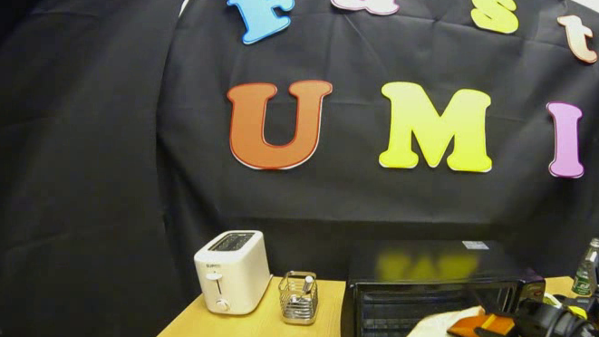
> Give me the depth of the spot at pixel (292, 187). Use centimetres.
77.5cm
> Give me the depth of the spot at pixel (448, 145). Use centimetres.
71.7cm
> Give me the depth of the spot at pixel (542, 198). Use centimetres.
61.6cm
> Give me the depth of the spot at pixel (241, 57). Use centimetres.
83.9cm
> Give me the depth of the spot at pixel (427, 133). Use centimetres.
73.0cm
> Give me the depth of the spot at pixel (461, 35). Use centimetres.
72.6cm
